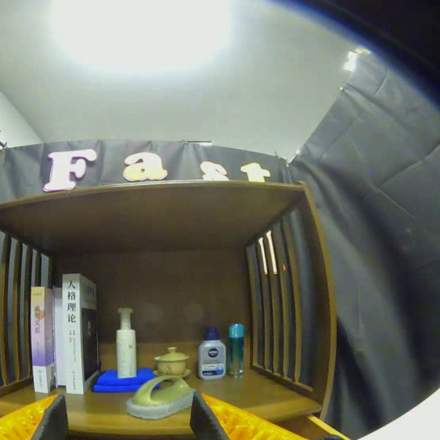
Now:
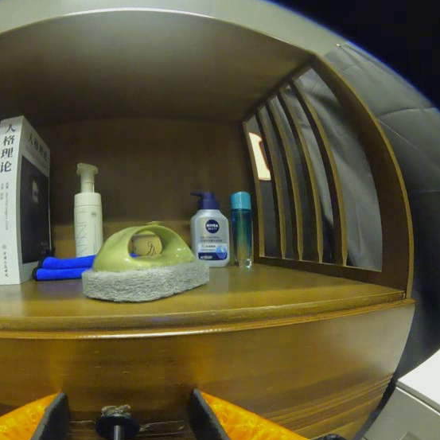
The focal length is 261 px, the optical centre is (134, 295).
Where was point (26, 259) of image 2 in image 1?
[86, 377]
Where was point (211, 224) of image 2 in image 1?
[212, 351]
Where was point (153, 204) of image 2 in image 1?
[173, 321]
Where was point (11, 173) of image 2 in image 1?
[76, 323]
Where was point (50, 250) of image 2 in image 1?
[98, 363]
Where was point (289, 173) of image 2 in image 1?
[271, 303]
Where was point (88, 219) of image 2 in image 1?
[126, 349]
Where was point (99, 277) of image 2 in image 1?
[135, 408]
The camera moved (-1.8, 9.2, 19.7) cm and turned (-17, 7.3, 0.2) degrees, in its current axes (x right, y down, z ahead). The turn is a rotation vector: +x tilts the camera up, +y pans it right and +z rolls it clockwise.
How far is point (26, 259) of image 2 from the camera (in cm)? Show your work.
Same point in image 1: (86, 377)
Lens distortion: too large to triangulate
Depth ~ 32.1 cm
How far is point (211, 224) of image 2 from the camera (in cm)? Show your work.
Same point in image 1: (212, 351)
Lens distortion: too large to triangulate
Depth ~ 37.8 cm
